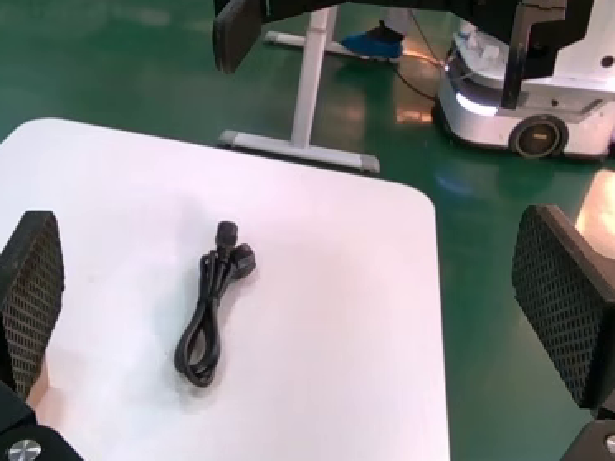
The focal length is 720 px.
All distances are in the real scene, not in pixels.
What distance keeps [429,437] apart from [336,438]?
81mm

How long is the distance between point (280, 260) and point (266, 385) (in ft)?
0.591

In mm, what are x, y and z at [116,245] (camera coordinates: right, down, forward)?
(-216, 16, 801)

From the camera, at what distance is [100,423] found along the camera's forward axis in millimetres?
614

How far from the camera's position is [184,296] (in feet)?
2.461

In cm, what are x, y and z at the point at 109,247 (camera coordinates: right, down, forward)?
(-22.3, 1.8, 79.6)

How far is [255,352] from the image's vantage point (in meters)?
0.699

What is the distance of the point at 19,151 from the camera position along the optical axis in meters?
0.920

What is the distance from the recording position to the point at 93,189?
879 millimetres

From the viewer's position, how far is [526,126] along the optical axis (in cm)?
228.4

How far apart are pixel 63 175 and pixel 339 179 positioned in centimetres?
35.8

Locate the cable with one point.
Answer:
(207,313)

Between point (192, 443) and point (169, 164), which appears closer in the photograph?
point (192, 443)

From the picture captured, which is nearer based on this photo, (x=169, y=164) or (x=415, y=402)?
(x=415, y=402)

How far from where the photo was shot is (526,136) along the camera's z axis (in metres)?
2.303

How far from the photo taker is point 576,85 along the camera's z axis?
218.4cm

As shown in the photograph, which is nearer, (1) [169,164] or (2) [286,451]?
(2) [286,451]

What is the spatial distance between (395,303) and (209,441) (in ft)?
0.857
